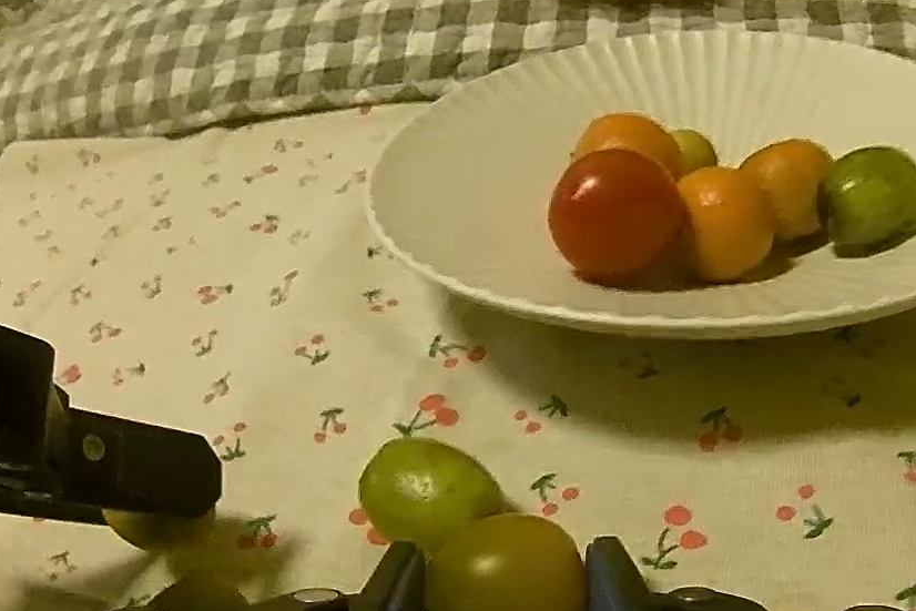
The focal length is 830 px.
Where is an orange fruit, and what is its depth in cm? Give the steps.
Position in the image: (728, 206)
Edge pixels: (719, 168), (738, 278)
Size in the image = sqrt((738 - 719)^2 + (278 - 168)^2) = 112 px
True size: about 3.2 cm
Distance from the camera = focal length * true size / size in the image = 830 * 3.2 / 112 = 23.7 cm
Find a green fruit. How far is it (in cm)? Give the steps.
Position in the image: (426, 492)
Edge pixels: (370, 521), (473, 458)
Size in the image = sqrt((473 - 370)^2 + (521 - 458)^2) = 121 px
True size: about 2.7 cm
Distance from the camera = focal length * true size / size in the image = 830 * 2.7 / 121 = 18.5 cm
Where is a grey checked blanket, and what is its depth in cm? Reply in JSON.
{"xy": [327, 7], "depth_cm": 42.5}
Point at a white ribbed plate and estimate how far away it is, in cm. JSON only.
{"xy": [462, 186], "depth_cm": 27.3}
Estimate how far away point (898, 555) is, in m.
0.159
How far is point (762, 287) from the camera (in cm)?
22.4
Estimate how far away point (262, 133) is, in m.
0.420
